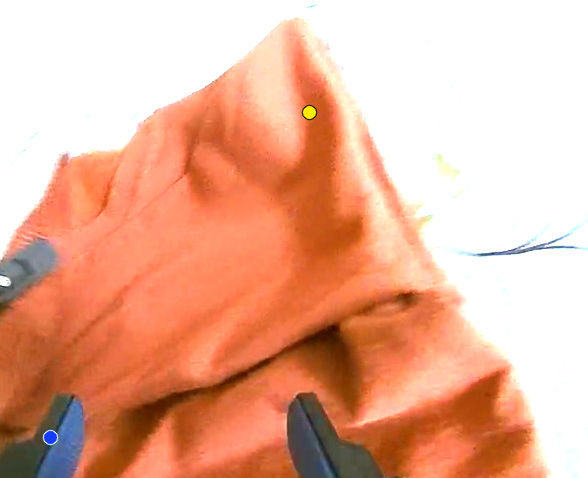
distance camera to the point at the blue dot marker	7.9 cm
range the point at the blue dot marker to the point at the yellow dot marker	21.3 cm
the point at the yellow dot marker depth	24.8 cm
